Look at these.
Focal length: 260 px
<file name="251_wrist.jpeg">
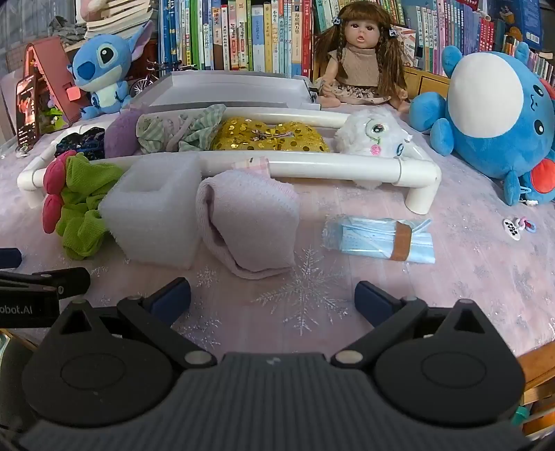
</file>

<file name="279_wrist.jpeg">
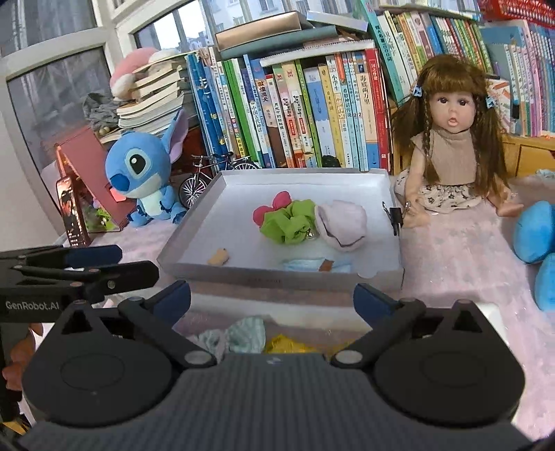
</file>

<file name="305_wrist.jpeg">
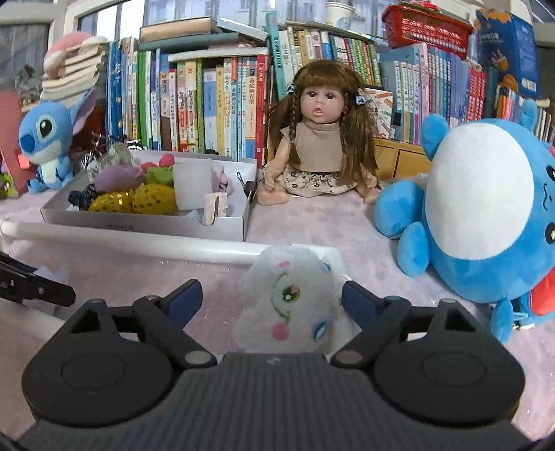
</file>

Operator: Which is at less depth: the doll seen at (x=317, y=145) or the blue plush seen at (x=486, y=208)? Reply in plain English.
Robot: The nearer one is the blue plush.
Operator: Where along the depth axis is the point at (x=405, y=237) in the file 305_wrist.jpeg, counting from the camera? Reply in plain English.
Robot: About 0.253 m.
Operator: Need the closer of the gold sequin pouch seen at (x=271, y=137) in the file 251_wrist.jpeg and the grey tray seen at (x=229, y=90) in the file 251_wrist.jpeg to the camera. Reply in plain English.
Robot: It looks like the gold sequin pouch is nearer.
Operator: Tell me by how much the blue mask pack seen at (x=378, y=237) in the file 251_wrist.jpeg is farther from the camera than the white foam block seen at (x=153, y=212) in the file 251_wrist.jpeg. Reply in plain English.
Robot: Depth difference is 0.044 m.
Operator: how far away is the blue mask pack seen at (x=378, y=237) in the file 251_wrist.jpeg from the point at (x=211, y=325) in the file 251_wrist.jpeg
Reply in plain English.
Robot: That's roughly 0.125 m.
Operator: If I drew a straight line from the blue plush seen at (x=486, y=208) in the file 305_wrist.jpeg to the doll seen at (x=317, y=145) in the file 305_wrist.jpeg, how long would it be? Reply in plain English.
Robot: Roughly 0.268 m in a straight line.
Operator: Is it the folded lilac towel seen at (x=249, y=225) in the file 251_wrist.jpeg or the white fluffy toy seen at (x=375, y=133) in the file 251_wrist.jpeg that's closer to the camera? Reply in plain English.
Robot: The closer one is the folded lilac towel.
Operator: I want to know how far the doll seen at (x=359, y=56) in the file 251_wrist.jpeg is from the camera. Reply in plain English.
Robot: The depth is 0.399 m.
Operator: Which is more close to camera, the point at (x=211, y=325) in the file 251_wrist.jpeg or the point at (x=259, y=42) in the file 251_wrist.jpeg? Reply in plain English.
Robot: The point at (x=211, y=325) in the file 251_wrist.jpeg is closer.
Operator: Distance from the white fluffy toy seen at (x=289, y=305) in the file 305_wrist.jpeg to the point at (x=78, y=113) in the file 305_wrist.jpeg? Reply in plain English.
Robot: Approximately 0.506 m.
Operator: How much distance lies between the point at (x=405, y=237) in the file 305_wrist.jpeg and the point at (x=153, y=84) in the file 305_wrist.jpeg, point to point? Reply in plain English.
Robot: My estimate is 0.527 m.
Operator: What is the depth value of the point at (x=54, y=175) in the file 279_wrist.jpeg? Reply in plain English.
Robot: Roughly 0.492 m.
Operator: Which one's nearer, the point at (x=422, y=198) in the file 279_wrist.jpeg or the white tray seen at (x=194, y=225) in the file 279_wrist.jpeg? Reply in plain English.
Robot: The point at (x=422, y=198) in the file 279_wrist.jpeg is the nearer one.
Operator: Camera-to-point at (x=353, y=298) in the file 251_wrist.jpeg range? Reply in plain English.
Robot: Approximately 0.149 m.
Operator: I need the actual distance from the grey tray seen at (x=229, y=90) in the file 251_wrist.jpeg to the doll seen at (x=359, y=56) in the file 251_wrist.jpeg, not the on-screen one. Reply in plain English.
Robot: roughly 0.260 m
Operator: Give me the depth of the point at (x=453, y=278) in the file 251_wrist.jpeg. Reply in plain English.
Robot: The camera is 0.155 m from the point at (x=453, y=278) in the file 251_wrist.jpeg.
